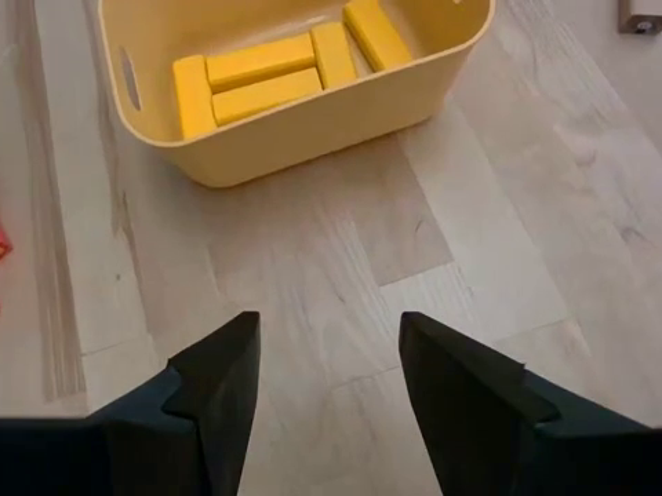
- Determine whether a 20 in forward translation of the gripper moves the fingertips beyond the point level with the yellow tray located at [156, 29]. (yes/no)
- Yes.
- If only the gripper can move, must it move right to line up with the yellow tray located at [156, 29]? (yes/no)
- No.
